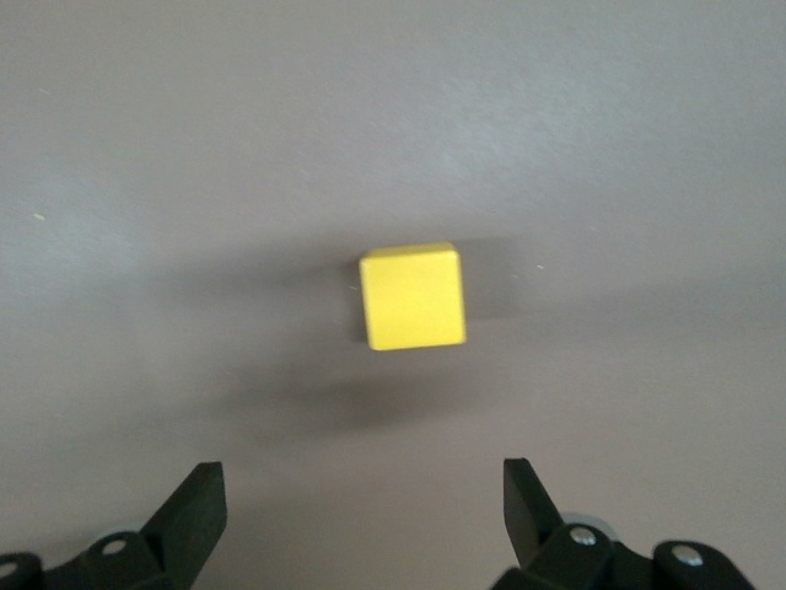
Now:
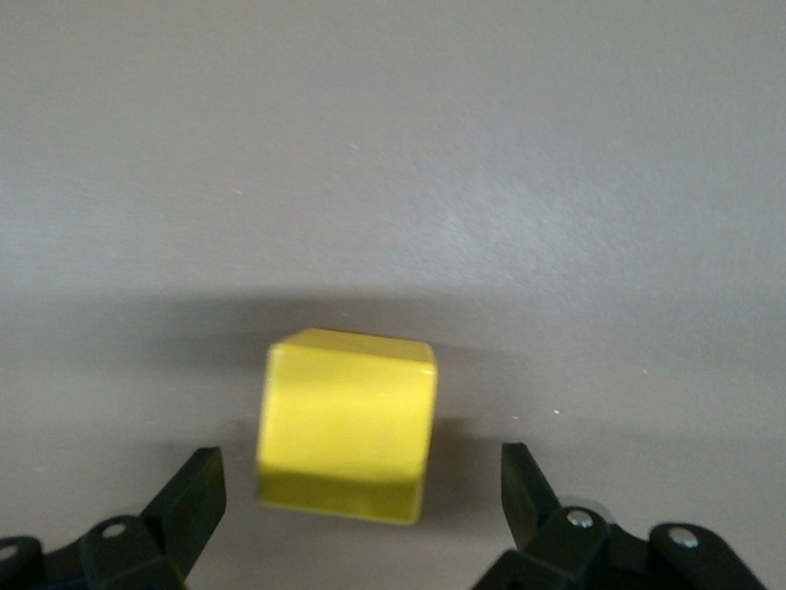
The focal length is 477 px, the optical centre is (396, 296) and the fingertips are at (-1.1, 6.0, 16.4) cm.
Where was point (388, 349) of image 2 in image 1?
[425, 248]
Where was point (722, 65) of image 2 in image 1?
out of view
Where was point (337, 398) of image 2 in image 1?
[406, 290]
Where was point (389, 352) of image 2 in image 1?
[427, 249]
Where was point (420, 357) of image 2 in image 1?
[446, 248]
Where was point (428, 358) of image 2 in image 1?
[451, 248]
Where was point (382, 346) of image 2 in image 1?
[421, 247]
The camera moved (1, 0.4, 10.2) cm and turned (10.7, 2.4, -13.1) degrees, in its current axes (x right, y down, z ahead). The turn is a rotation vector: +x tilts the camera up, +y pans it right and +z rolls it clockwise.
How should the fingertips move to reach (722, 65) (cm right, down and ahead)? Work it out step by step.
Match in image 1: out of view, so can't triangulate
Depth ≈ 17.4 cm
Right of the camera ≈ 12.1 cm
Down from the camera ≈ -8.5 cm
From the fingertips = (right, down, depth) − fingertips = (12.1, -8.5, 17.4) − (-1.1, 6.0, 16.4) = (13.2, -14.5, 1.0) cm
Between the fingers? no
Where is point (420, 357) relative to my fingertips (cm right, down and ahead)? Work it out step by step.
Match in image 1: (446, 248)
Lens distortion: small, but the parallax is too slight for a reliable depth
Depth ≈ 14.8 cm
Right of the camera = (x − centre x) × depth ÷ focal length = (420 − 396) × 14.8 ÷ 477 = 0.7 cm
Down from the camera = (y − centre y) × depth ÷ focal length = (357 − 296) × 14.8 ÷ 477 = 1.9 cm
From the fingertips = (right, down, depth) − fingertips = (0.7, 1.9, 14.8) − (-1.1, 6.0, 16.4) = (1.8, -4.1, -1.6) cm
Between the fingers? no
